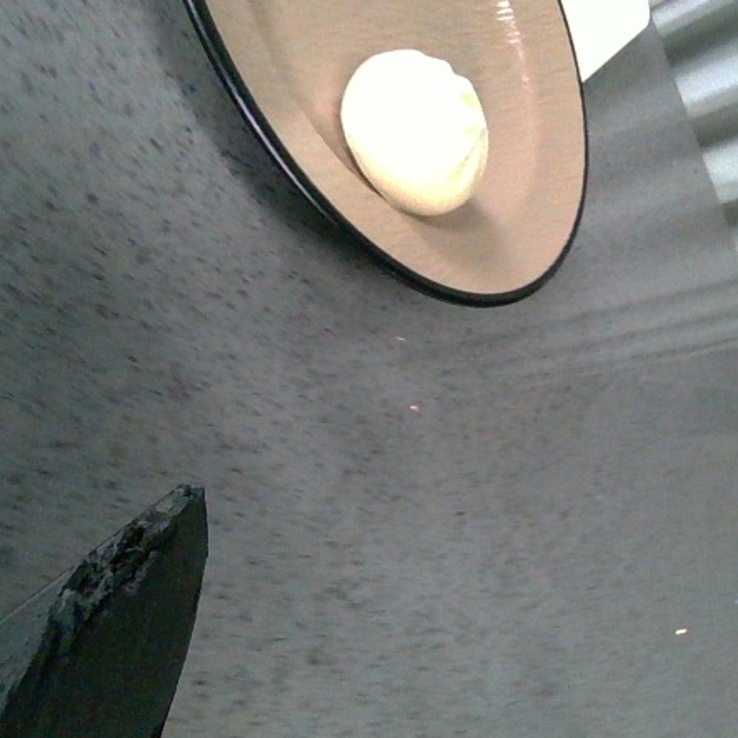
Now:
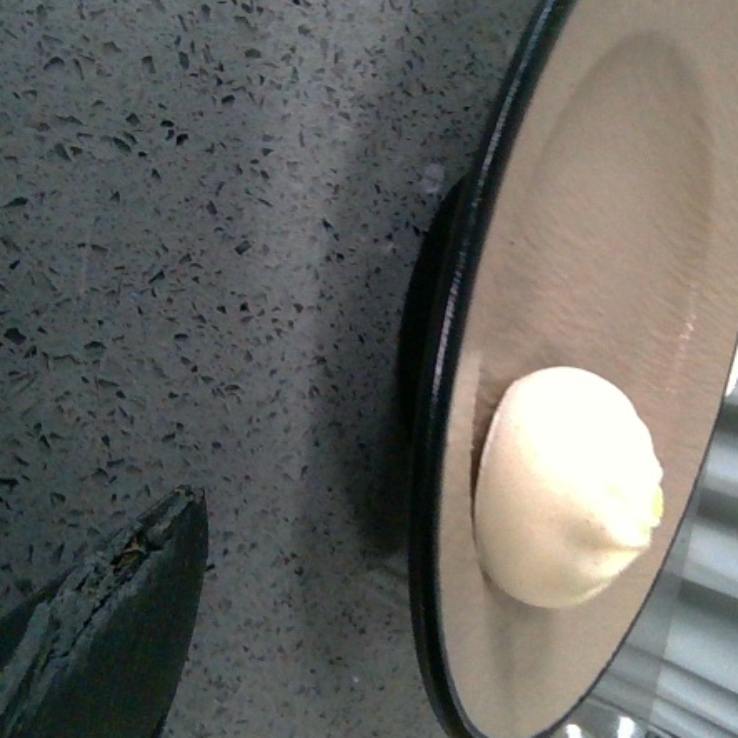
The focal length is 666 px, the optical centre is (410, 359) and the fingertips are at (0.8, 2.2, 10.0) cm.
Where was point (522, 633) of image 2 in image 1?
[467, 241]
